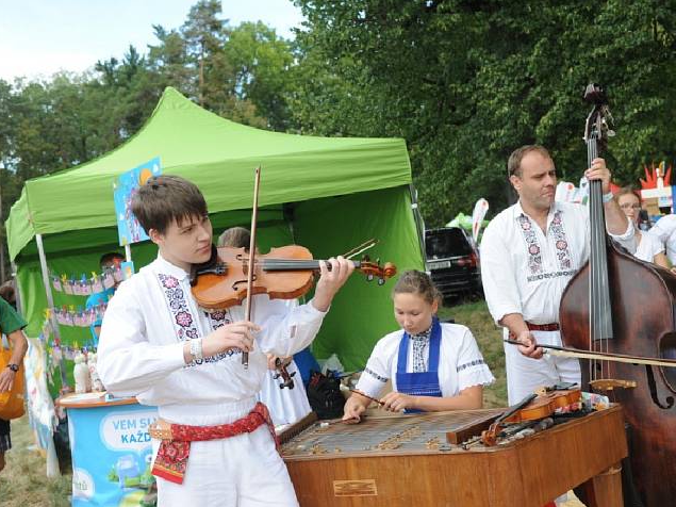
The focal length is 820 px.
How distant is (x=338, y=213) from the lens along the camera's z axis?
8.66 meters

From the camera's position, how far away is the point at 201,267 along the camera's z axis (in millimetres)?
2390

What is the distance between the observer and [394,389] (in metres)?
3.41

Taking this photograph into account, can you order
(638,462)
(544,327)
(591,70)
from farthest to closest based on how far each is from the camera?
(591,70) > (544,327) > (638,462)

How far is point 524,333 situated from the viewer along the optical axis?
10.5 feet

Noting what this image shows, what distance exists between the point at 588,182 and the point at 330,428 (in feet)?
4.65

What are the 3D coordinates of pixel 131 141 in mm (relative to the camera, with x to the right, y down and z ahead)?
(-1916, -1042, 7707)

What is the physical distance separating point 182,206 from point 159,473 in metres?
0.74

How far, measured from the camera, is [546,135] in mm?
11364

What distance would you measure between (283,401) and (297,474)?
210 centimetres

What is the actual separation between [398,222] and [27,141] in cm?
3551

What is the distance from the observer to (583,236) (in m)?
3.51

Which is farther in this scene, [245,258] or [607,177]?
[607,177]

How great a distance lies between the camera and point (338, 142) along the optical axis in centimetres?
688

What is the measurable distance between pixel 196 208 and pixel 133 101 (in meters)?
43.9

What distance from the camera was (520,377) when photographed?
3605mm

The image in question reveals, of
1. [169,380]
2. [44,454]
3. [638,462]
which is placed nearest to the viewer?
[169,380]

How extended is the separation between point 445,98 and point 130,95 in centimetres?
3371

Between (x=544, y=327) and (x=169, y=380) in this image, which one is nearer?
(x=169, y=380)

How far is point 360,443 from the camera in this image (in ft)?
8.11

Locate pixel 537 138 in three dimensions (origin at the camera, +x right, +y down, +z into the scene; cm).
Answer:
(289, -166, 1183)

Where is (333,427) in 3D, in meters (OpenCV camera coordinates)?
(-0.01, 0.60, 2.83)

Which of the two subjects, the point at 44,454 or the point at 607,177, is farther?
the point at 44,454
